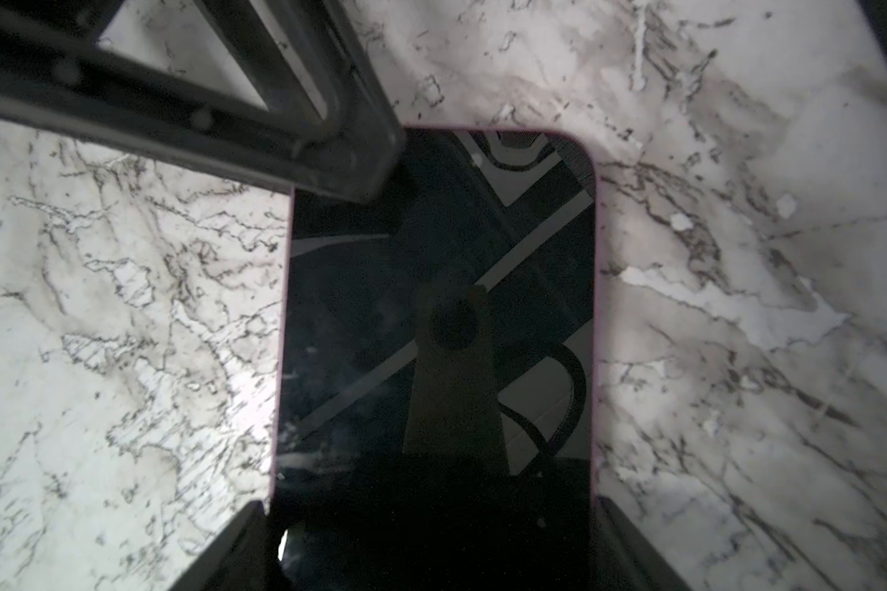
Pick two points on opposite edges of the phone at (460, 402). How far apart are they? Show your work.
Actual span ≈ 7.5 cm
Edges: (279, 400), (589, 404)
Span in the image = √((589 − 279)² + (404 − 400)²) = 310 px
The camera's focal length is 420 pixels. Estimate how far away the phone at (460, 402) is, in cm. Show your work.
Depth = focal length × actual span ÷ span in the image = 420 × 7.5 ÷ 310 = 10.2 cm
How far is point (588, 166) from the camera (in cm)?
10.4
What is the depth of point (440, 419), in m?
0.099
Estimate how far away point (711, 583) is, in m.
0.092
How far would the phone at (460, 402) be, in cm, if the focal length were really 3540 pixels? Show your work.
Depth = focal length × actual span ÷ span in the image = 3540 × 7.5 ÷ 310 = 85.6 cm
